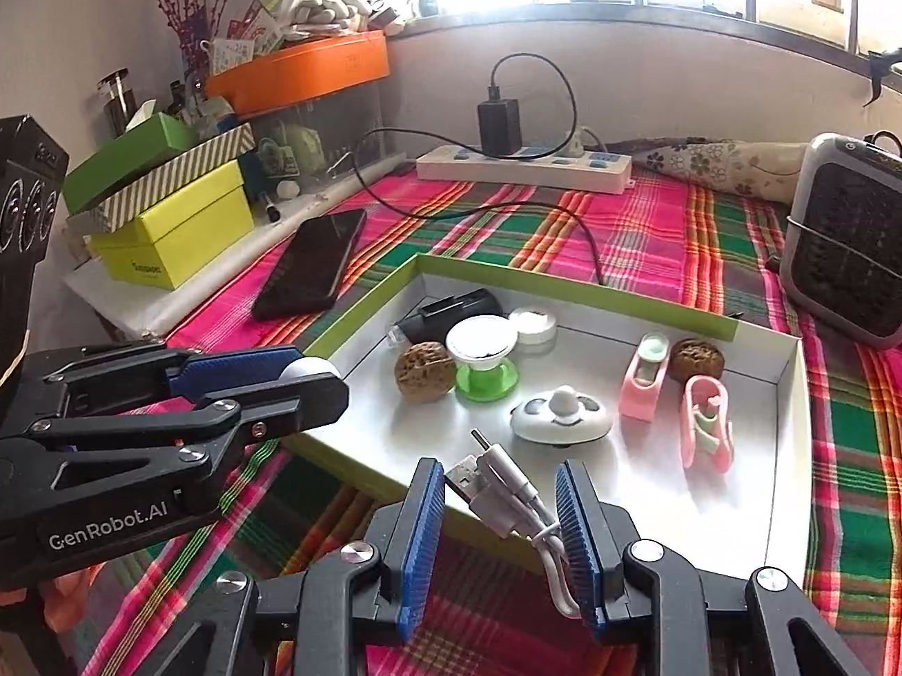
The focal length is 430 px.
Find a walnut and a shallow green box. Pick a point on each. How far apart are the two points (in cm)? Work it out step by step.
Walnut: at (424, 367), depth ≈ 20.6 cm
Shallow green box: at (163, 136), depth ≈ 27.8 cm
Gap across the image ≈ 37.3 cm
Depth gap = 27.8 - 20.6 = 7.2 cm
Distance = √(gap across the image² + depth gap²) = √(37.3² + 7.2²) = 38.0 cm
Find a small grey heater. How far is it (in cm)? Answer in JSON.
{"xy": [838, 258], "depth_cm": 20.8}
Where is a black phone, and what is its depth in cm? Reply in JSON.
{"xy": [305, 280], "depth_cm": 31.8}
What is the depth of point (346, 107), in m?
0.50
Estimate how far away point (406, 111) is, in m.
0.58
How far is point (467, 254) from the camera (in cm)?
33.4
